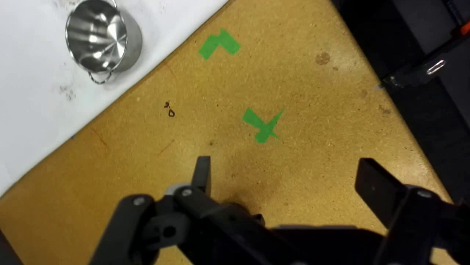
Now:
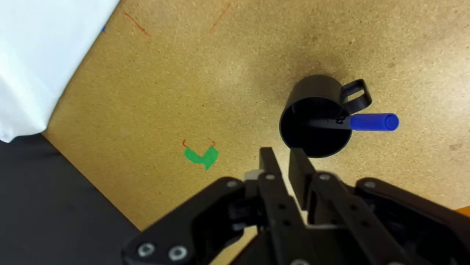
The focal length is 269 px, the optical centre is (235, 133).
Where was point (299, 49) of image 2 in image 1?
[222, 181]
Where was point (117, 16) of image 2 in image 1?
[86, 130]
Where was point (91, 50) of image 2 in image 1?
[57, 149]
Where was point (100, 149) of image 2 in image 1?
[41, 234]
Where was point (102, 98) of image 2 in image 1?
[56, 189]
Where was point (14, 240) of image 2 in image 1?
out of view
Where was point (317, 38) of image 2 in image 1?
[235, 175]
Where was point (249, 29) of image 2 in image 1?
[186, 159]
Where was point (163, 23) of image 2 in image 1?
[122, 142]
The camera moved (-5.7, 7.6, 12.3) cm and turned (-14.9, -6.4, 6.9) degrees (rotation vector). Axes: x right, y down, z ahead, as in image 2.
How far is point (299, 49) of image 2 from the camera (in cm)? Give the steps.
In image 1: (222, 181)
Lens distortion: small
With the camera's turn undone = (222, 181) rotated by (14.9, 6.4, -6.9) degrees = (254, 110)
Parallax in y = 110 - 49 = 61 px
Pixels from centre = 110 - 133 = -23 px
Depth = (focal length · move down - pixels from centre · move ahead) / parallax = (269 · 7.6 - (-23) · 12.3) / 61 = (2044.4 - (-282.9)) / 61 = 2327.3 / 61 = 38.2 cm
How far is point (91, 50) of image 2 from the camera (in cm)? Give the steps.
In image 1: (57, 149)
Lens distortion: small
With the camera's turn undone = (57, 149) rotated by (14.9, 6.4, -6.9) degrees = (95, 98)
Parallax in y = 98 - 50 = 48 px
Pixels from centre = 98 - 133 = -35 px
Depth = (focal length · move down - pixels from centre · move ahead) / parallax = (269 · 7.6 - (-35) · 12.3) / 48 = (2044.4 - (-430.5)) / 48 = 2474.9 / 48 = 51.6 cm
